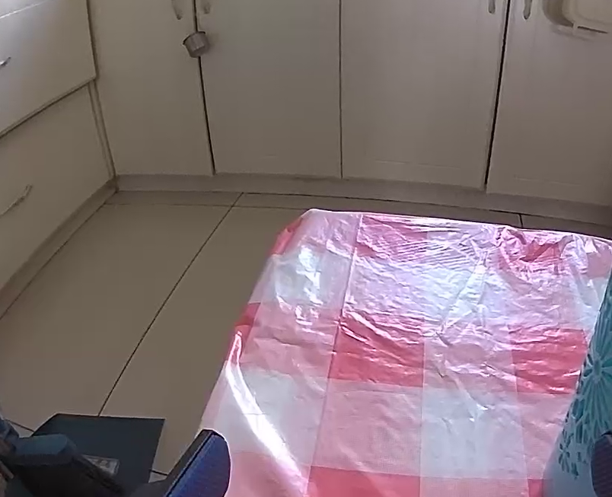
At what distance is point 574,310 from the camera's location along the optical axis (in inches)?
11.20

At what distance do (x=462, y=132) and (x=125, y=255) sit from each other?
35.15 inches

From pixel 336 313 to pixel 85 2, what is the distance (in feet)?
4.069

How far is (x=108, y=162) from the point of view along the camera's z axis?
1.377 metres

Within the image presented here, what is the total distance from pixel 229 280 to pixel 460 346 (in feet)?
2.689

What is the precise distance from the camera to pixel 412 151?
1.120 metres

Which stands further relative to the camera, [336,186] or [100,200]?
[100,200]

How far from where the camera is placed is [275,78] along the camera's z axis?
3.625 ft

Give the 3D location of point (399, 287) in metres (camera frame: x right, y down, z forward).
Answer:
(0.064, 0.026, 0.317)

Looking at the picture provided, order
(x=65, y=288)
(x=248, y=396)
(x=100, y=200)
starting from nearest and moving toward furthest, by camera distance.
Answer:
(x=248, y=396)
(x=65, y=288)
(x=100, y=200)

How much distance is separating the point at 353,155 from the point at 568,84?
55.4 centimetres

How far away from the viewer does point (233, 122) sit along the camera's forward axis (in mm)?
1205

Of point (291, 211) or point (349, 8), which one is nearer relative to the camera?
point (349, 8)

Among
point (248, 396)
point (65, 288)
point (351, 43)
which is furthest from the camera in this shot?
point (65, 288)

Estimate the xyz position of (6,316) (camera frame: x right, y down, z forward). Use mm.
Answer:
(-786, 142, 1024)

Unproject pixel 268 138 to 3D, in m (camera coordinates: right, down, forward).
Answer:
(-0.106, -0.287, 1.214)

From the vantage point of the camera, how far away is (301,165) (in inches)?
48.65

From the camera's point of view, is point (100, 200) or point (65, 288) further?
point (100, 200)

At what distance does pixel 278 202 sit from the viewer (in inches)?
50.82

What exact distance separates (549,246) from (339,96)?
2.761ft

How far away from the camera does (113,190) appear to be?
4.715ft

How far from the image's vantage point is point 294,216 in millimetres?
1224

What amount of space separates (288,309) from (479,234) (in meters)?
0.167
